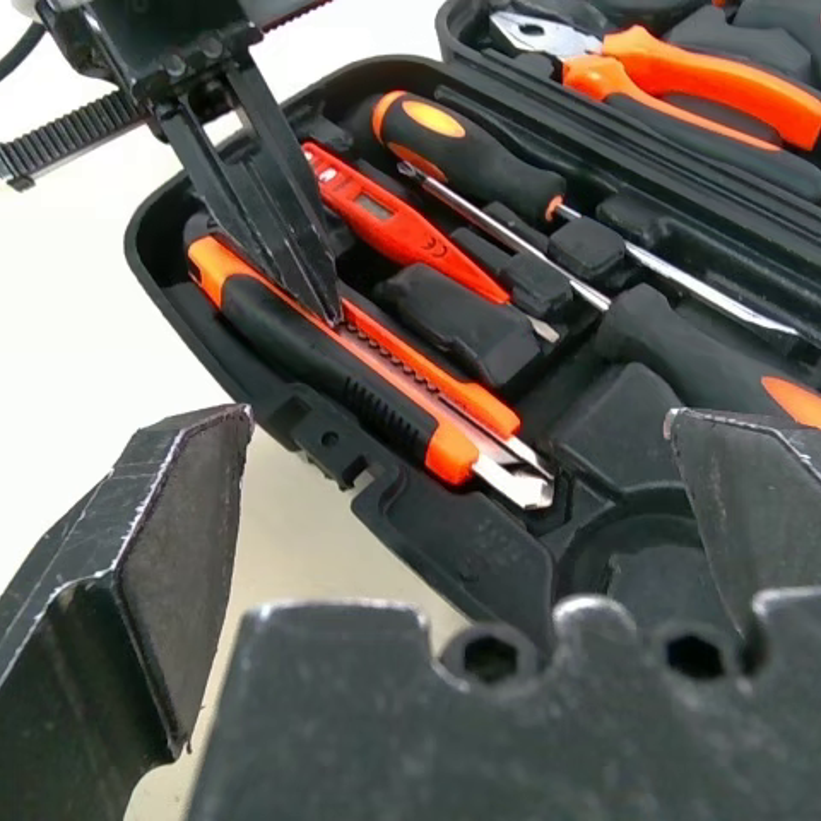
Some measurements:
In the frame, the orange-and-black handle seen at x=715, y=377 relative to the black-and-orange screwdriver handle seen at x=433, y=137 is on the right.
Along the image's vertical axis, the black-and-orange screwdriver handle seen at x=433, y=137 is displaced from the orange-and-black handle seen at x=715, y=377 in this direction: up.
